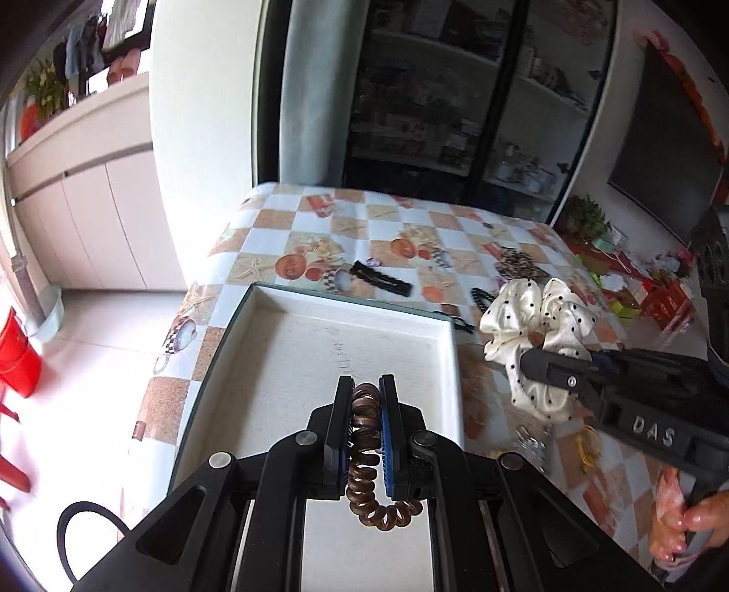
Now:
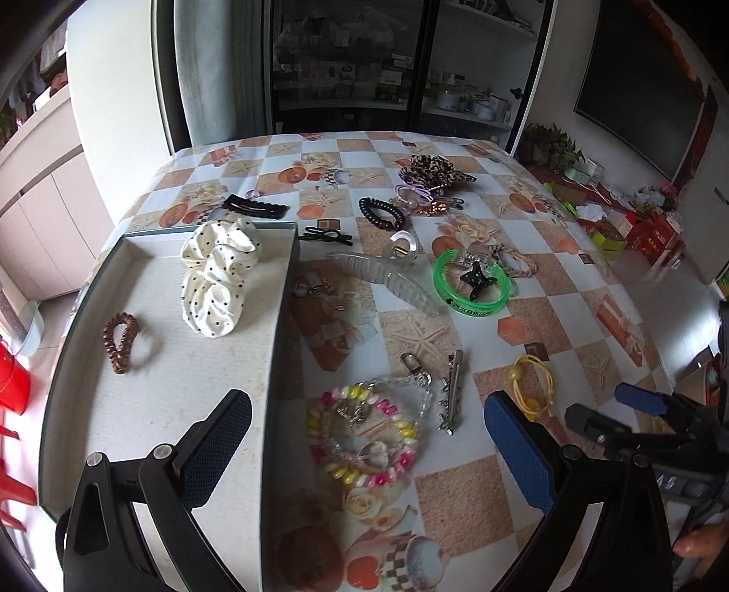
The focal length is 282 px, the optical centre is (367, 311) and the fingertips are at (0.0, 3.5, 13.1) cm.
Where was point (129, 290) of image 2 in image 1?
[266, 343]
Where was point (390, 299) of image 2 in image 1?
[506, 383]
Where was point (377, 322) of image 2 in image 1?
[500, 402]
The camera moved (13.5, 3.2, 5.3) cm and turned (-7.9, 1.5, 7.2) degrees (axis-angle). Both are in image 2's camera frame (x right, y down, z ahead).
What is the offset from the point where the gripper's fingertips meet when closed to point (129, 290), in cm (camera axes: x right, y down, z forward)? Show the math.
Match in image 1: (266, 343)
Lens distortion: too large to triangulate
Estimated depth ~ 20.7 cm
Right of the camera ~ -24.0 cm
Down from the camera ~ -2.1 cm
From the fingertips = (right, down, depth) - fingertips = (-24.0, -2.1, 20.7) - (0.0, 3.5, 13.1) = (-24.0, -5.6, 7.6) cm
Between the fingers? no
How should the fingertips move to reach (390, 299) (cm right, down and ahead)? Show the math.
Match in image 1: (506, 383)
Lens distortion: too large to triangulate
Estimated depth ~ 24.2 cm
Right of the camera = (x - centre x) * depth / focal length = (390 - 367) * 24.2 / 282 = 2.0 cm
Down from the camera = (y - centre y) * depth / focal length = (299 - 311) * 24.2 / 282 = -1.0 cm
From the fingertips = (right, down, depth) - fingertips = (2.0, -1.0, 24.2) - (0.0, 3.5, 13.1) = (2.0, -4.5, 11.1) cm
Between the fingers? no
